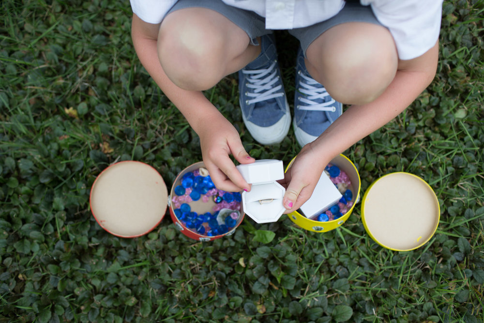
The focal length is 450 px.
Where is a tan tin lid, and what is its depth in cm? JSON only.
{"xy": [400, 211], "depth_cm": 76.5}
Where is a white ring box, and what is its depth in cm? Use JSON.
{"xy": [263, 190], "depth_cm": 60.0}
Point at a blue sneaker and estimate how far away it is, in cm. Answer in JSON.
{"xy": [264, 96], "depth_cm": 78.1}
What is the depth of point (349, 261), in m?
0.763
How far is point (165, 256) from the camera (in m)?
0.765
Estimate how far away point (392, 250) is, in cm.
76.7
